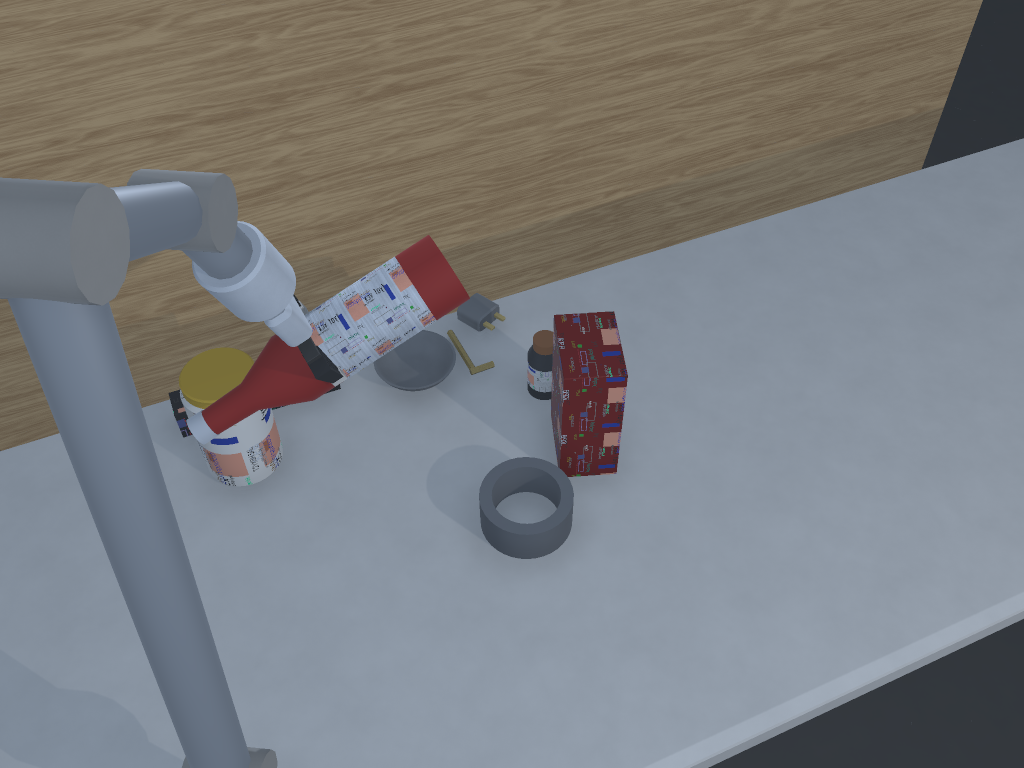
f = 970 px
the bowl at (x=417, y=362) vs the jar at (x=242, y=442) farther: the bowl
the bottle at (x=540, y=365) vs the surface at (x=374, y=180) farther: the surface at (x=374, y=180)
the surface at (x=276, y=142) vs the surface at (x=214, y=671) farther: the surface at (x=276, y=142)
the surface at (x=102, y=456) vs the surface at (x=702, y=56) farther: the surface at (x=702, y=56)
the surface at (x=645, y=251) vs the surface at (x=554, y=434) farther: the surface at (x=645, y=251)
